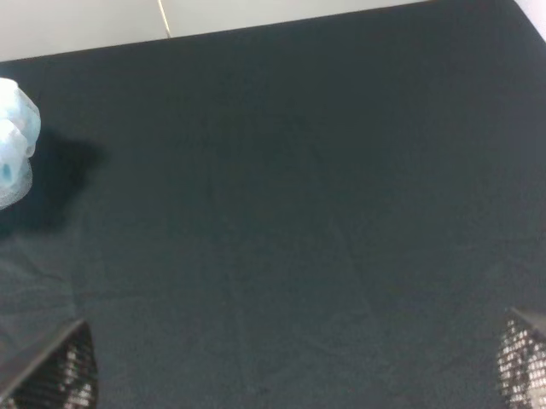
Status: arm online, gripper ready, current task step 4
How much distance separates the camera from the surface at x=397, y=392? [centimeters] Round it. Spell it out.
Thirty-seven centimetres

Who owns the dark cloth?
Can't tell from the photo.

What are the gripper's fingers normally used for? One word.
Grasping

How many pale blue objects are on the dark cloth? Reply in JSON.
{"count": 1}

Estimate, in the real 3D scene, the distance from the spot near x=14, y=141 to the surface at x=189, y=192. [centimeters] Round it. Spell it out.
Fifteen centimetres

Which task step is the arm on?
Step 4

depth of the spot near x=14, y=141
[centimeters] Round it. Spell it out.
Forty-five centimetres

